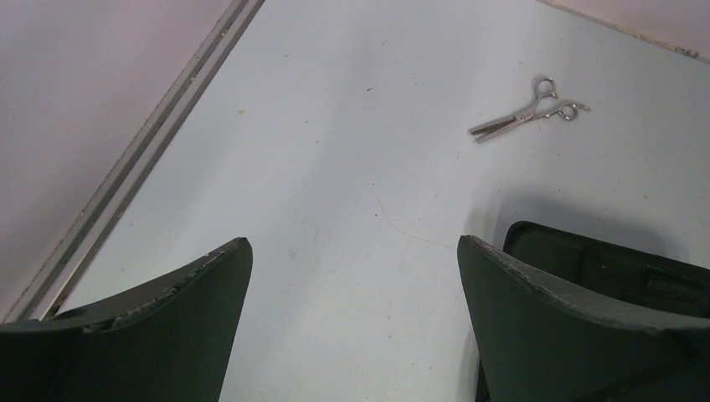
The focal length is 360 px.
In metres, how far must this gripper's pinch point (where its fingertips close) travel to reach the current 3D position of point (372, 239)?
0.222

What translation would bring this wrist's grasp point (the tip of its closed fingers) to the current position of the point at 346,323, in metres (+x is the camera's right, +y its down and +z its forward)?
(-0.009, 0.096, 0.190)

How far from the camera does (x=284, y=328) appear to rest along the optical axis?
33.2 centimetres

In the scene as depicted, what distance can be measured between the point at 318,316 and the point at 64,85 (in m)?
0.308

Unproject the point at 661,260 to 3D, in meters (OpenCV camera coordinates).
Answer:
(0.299, 0.058, 0.350)

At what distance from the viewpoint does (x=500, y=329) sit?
0.349ft

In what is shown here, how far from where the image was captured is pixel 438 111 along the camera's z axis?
1.416 ft

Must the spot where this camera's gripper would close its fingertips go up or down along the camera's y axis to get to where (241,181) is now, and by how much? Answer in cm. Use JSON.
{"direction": "up", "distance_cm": 4.0}

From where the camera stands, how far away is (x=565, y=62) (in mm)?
482

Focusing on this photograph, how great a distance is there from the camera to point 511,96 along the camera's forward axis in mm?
451

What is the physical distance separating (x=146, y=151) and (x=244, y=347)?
0.250 m

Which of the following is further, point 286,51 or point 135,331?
point 286,51

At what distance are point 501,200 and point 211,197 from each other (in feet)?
1.020

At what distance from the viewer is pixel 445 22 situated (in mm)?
485

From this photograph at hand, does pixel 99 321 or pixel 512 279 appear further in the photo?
pixel 512 279

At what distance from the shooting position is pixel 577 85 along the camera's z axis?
0.470 m

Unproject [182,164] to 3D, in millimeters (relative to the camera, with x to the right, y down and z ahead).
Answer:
(-185, -39, 377)

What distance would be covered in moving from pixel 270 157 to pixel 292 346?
0.193 m

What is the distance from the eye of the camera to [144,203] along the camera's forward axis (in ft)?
1.180

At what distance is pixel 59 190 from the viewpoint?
1.159ft

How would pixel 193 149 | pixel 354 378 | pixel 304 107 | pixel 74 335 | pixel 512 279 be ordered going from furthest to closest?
pixel 304 107 > pixel 193 149 > pixel 354 378 > pixel 512 279 > pixel 74 335

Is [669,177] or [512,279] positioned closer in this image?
[512,279]

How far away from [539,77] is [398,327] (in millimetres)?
366

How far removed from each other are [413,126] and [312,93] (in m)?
0.124

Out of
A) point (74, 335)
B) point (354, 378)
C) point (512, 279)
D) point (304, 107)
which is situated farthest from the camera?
point (304, 107)

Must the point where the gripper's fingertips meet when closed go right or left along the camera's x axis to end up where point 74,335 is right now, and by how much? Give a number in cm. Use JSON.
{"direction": "left", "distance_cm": 4.4}

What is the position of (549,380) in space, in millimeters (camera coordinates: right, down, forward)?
(43, 40, 80)
